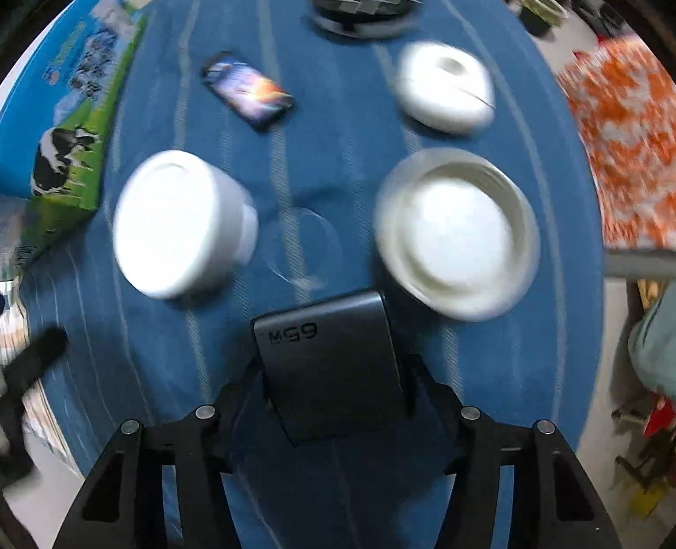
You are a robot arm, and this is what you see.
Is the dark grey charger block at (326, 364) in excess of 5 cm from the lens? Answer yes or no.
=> yes
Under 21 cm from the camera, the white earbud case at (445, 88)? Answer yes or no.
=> yes
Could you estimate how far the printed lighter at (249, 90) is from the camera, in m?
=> 0.106 m
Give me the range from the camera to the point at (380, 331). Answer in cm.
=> 9.6 cm
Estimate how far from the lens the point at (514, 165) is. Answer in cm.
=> 10.1 cm
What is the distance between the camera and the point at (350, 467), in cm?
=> 11.4 cm
